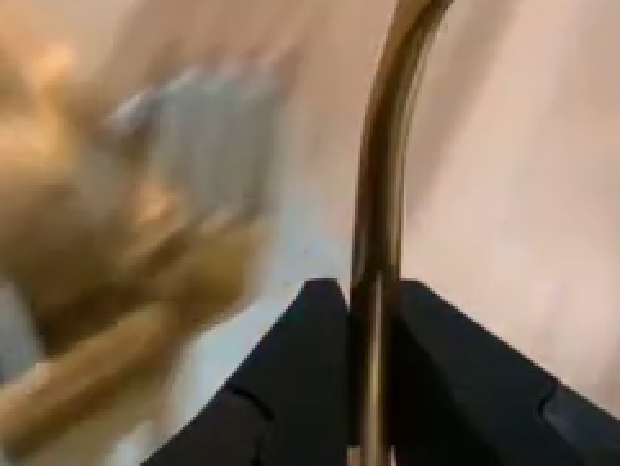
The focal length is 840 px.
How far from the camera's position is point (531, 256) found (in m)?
0.29

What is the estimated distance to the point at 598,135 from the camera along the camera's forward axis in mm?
309

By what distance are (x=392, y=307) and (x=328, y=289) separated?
10 mm

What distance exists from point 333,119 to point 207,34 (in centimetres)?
4.5

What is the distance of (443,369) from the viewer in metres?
0.08

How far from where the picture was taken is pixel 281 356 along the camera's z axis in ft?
0.27

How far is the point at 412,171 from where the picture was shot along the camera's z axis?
25.6 cm

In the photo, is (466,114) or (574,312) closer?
(466,114)

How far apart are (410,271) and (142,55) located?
104mm

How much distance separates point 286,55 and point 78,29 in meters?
0.06

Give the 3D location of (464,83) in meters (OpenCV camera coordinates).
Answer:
(0.050, -0.049, 0.270)

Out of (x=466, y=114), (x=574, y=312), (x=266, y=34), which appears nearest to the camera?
(x=266, y=34)

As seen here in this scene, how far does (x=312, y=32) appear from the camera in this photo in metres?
0.24

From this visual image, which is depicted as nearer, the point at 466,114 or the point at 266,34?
the point at 266,34

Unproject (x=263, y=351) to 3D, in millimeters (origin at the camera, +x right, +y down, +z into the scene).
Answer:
(-5, 12, 85)

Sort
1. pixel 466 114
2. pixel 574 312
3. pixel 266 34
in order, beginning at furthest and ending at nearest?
pixel 574 312
pixel 466 114
pixel 266 34

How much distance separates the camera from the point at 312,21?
0.24 metres

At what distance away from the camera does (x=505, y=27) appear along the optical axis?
28.2 centimetres

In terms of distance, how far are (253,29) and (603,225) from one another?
0.521 ft

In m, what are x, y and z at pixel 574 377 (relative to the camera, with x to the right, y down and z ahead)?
(0.093, 0.050, 0.299)

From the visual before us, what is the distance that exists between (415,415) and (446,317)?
0.045 feet

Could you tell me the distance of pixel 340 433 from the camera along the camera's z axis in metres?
0.07

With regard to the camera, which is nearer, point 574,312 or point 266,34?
point 266,34
